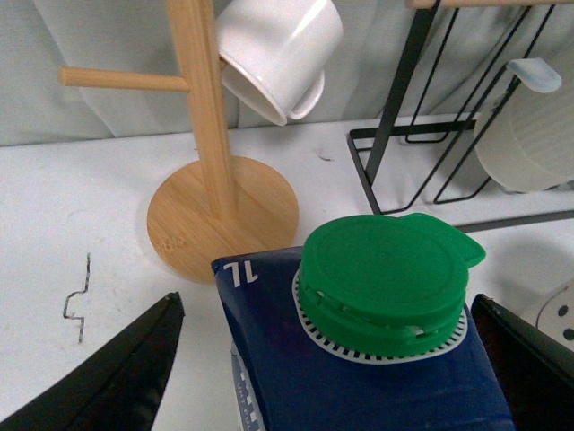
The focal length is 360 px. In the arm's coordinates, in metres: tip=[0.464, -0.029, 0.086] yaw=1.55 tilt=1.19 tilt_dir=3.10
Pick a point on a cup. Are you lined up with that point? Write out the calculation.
Cup: pixel (278, 44)
Where the gripper would land if lowered vertically: (318, 296)
Offset right in the picture: about -0.014 m
Offset up in the picture: about 0.148 m
Picture right, in the arm's axes = (cos(yaw), sin(yaw)) = (cos(1.55), sin(1.55)) = (0.021, 1.000)
Picture up, in the arm's axes = (-sin(yaw), cos(yaw)) = (-1.000, 0.021)
Move = offset right * picture right + offset up * picture up = -0.014 * (0.021, 1.000) + 0.148 * (-1.000, 0.021) = (-0.148, -0.011) m
Goal = tip + move = (0.464, -0.029) + (-0.148, -0.011) = (0.316, -0.040) m
Distance to move = sqrt((-0.148)^2 + (-0.011)^2) = 0.148 m
Lined up (within 0.02 m)? 0.148 >= 0.02, so no
